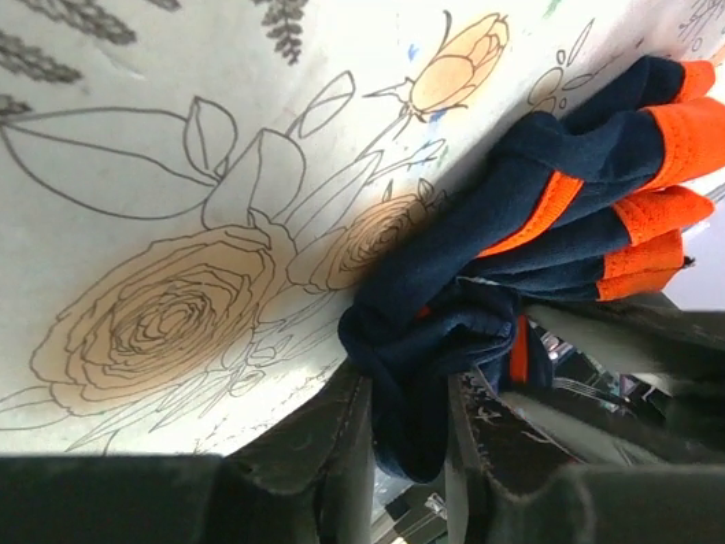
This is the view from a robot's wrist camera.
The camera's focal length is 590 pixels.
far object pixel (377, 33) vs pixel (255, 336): pixel (255, 336)
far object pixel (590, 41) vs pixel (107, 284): pixel (590, 41)
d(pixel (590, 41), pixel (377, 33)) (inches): 2.3
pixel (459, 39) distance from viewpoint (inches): 3.2
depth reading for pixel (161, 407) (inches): 4.4
